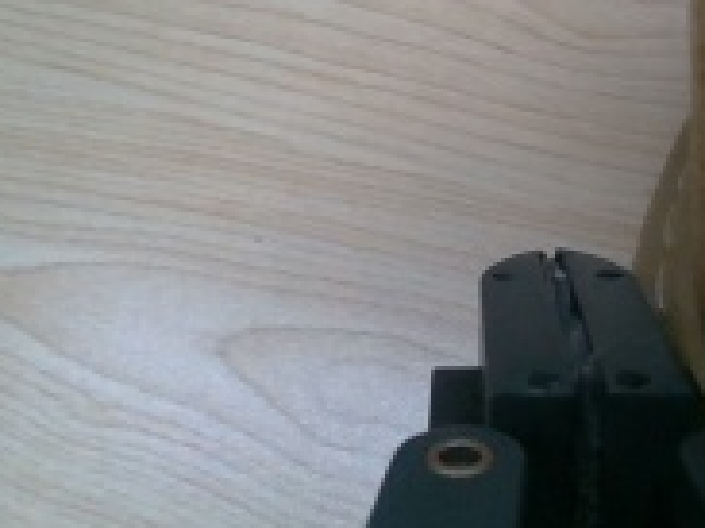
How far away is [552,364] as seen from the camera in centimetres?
8.1

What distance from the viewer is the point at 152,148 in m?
0.19

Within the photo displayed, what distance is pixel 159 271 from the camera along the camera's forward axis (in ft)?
0.56

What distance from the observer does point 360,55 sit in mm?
193

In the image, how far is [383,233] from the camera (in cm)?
16.5

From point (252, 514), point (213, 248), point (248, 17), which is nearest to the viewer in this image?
point (252, 514)

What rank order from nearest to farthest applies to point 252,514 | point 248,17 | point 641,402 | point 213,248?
point 641,402 < point 252,514 < point 213,248 < point 248,17

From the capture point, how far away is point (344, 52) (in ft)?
0.64

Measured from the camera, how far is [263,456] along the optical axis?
0.14 m

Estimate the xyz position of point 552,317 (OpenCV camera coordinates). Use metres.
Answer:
(0.022, 0.006, 0.089)

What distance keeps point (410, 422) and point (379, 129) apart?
67 mm

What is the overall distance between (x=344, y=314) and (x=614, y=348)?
81mm

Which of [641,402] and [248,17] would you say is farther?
[248,17]

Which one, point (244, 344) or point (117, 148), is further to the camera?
point (117, 148)

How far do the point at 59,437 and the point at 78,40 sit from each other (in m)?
0.10

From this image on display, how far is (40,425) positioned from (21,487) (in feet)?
0.04

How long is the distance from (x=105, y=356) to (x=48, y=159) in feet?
0.18

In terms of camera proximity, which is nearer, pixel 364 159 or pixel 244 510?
pixel 244 510

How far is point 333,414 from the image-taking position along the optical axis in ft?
0.48

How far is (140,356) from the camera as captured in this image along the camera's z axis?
161 millimetres

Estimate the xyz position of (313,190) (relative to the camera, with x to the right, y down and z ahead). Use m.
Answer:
(-0.007, -0.015, 0.174)

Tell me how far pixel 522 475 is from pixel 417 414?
0.08 meters

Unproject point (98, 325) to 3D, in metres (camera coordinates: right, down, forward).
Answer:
(-0.047, 0.012, 0.166)
